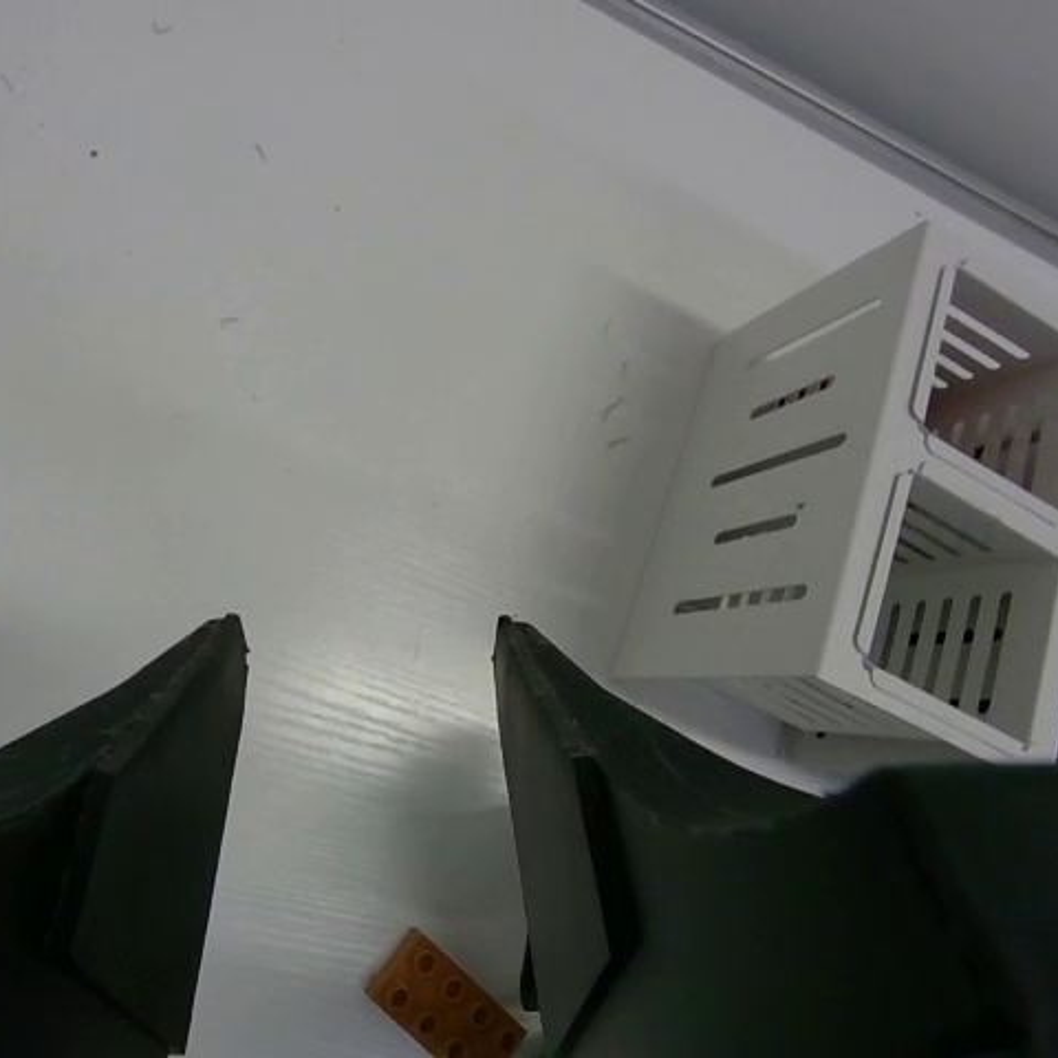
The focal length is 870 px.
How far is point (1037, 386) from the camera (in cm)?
36.2
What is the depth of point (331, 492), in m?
0.37
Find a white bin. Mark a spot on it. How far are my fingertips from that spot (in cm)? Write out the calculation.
Where the fingertips would meet: pixel (365, 637), depth: about 14.9 cm
White bin: pixel (869, 560), depth: about 29.1 cm
Ahead = object depth - fingertip depth = 29.1 - 14.9 = 14.2 cm
Right of the fingertips: about 16.5 cm
Down from the fingertips: about -0.8 cm
Total distance = sqrt(ahead^2 + right^2 + down^2) = sqrt(14.2^2 + 16.5^2 + (-0.8)^2) = 21.8 cm
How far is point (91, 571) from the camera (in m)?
0.33
